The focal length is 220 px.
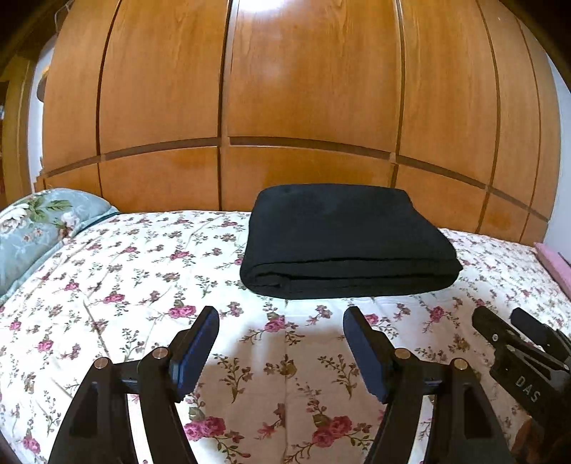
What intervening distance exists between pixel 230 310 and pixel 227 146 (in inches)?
14.27

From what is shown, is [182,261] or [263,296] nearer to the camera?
[263,296]

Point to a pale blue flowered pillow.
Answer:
(32, 228)

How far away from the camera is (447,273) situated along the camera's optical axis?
0.226 metres

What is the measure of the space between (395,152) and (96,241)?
0.657 metres

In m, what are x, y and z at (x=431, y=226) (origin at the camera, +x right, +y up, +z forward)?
(0.231, 0.033, 0.279)

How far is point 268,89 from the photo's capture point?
14.48 inches

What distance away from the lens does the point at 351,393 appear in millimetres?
136

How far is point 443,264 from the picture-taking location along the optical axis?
0.223 metres

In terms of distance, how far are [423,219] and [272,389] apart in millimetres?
318

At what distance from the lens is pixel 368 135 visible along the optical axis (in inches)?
15.97

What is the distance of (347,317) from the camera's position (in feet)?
0.361

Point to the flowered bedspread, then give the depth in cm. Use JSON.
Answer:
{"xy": [143, 286], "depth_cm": 22.8}

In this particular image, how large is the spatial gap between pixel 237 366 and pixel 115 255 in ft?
0.900

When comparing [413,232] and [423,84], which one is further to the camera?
[423,84]

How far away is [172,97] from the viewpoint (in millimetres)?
362

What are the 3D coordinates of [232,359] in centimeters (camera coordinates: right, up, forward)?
(-4.0, -9.3, 16.1)

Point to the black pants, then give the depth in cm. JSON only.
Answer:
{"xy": [348, 243], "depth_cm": 22.9}

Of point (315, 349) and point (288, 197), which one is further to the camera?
point (288, 197)

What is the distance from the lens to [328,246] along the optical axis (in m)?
0.222
